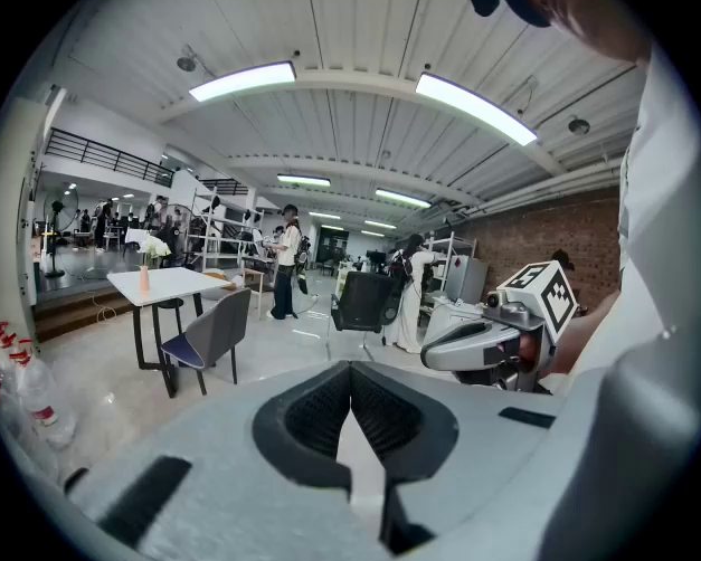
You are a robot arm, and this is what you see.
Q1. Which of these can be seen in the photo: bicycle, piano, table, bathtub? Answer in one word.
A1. Table

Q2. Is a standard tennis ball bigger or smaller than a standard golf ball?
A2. A standard tennis ball is bigger than a standard golf ball.

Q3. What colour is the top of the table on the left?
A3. The tabletop is white.

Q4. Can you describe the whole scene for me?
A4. This is a wide fisheye view of a large indoor workspace with a ribbed white ceiling, long bright lights and a brick wall on the right. A gripper fills the bottom of the view, and another handheld device with a patterned marker cube is on the right. Beyond them are a table, chairs, shelving racks and several people standing around the room.

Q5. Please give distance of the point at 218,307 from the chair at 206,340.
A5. 0.18 meters

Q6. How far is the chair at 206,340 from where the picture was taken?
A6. 0.61 meters

